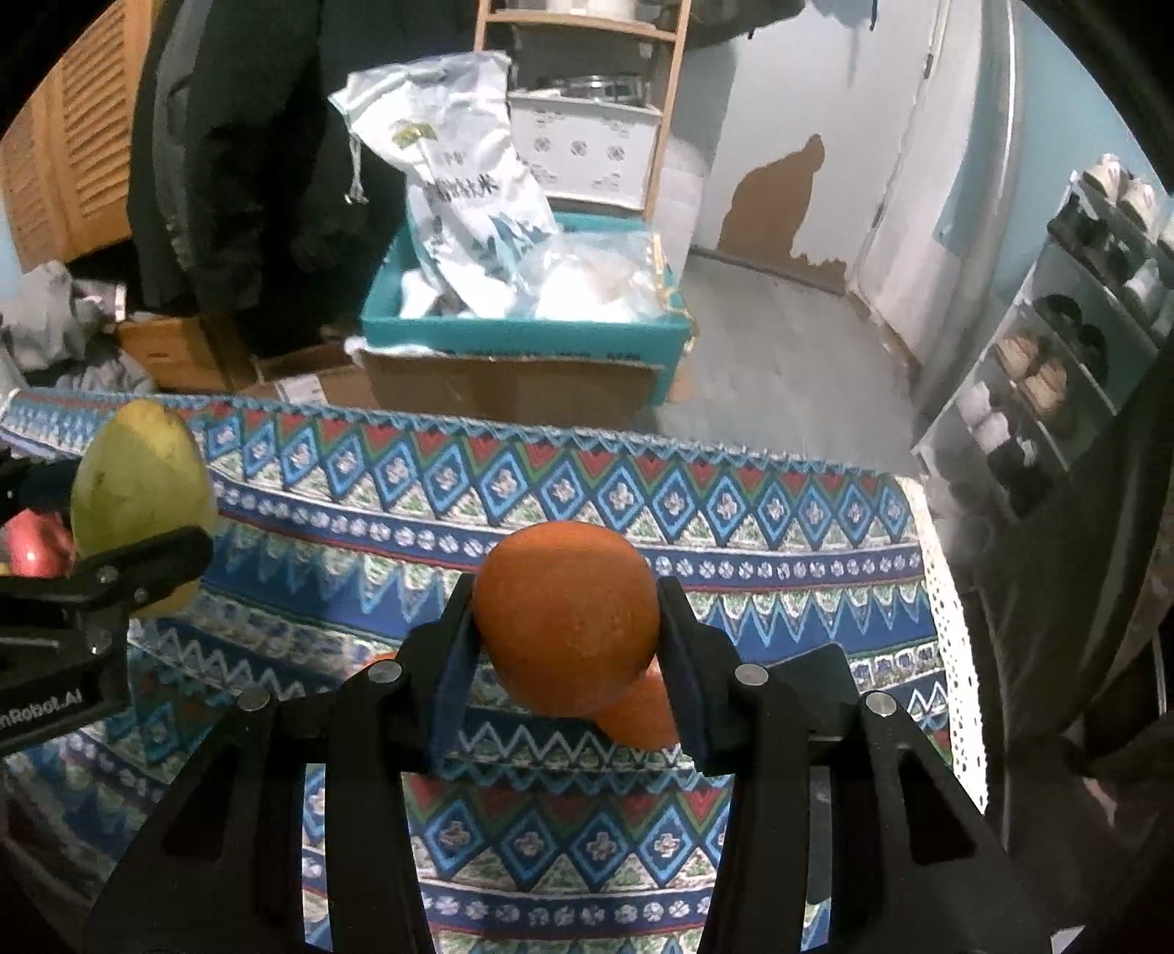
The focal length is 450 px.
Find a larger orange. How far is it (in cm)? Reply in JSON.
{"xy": [564, 597], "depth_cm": 9.1}
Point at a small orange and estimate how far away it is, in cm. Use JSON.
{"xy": [637, 720], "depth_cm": 18.1}
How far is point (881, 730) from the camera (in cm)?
5.3
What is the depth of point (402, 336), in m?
0.428
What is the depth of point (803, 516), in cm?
28.9
